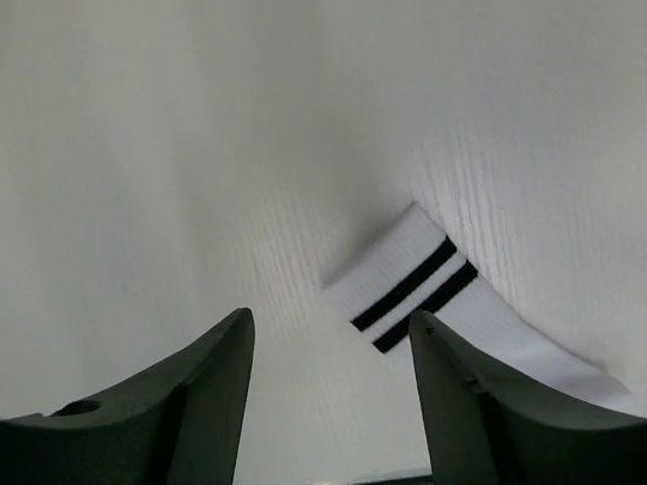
Q1. Find out if the surface at 332,443 is farther than 20 centimeters from the camera
A1. Yep

Q2. Work out how far the surface at 180,355 is from the camera's viewpoint. Answer in centimetres. Reply in plain English.
A2. The camera sees the surface at 180,355 at a depth of 10.4 centimeters.

Q3. Find the depth of the surface at 14,338. Answer in centimetres. Reply in plain English.
A3. The surface at 14,338 appears at a camera distance of 30.0 centimeters.

Q4. Estimate, in the real 3D scene, the distance from the surface at 324,246 to the surface at 634,14. Answer in centimetres. Reply in plain English.
A4. The surface at 324,246 and the surface at 634,14 are 19.7 centimeters apart.

